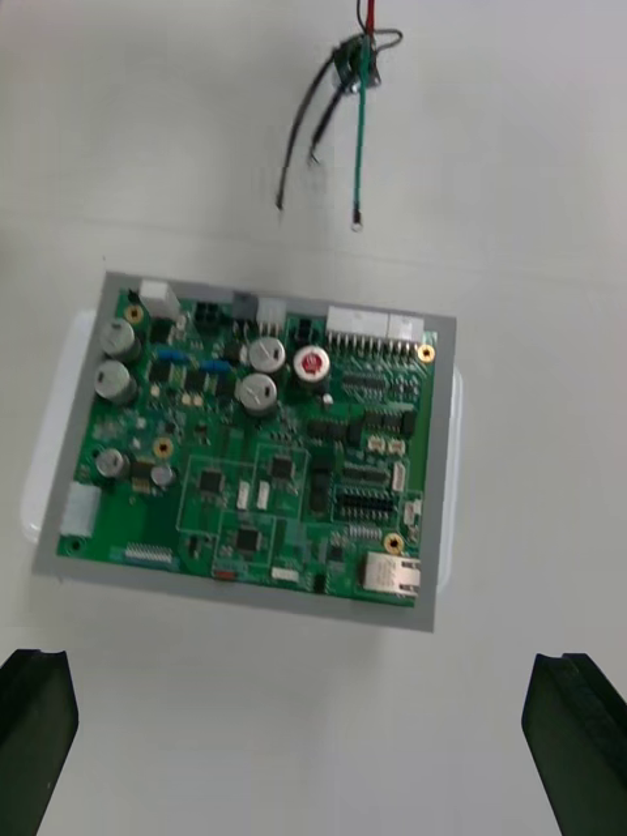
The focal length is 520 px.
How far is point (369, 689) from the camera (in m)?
0.364
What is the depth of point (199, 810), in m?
0.345
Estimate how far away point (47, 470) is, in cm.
39.9
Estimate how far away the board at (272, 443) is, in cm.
26.5
